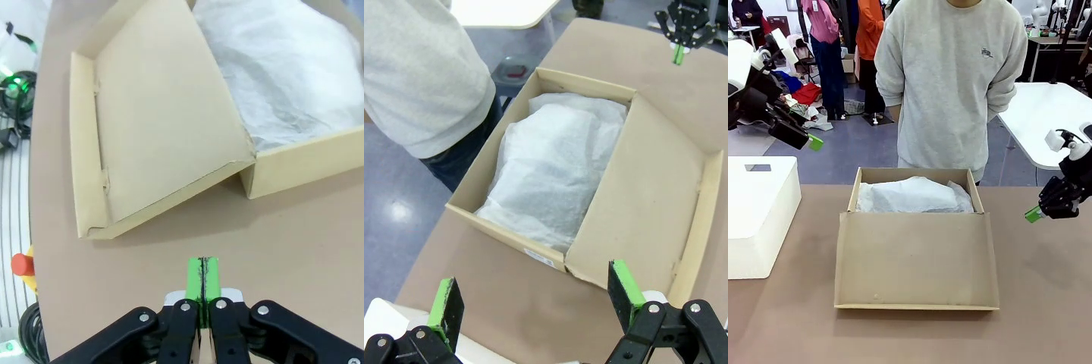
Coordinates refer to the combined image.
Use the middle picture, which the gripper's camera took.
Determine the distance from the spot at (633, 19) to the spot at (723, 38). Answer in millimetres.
836 mm
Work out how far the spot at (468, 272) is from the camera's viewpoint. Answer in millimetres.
493 mm
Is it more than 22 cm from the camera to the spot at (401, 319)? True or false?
True
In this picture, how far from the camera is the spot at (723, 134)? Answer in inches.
21.2 in
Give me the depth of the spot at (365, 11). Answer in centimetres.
31.9 cm
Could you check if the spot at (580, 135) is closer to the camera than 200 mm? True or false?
False
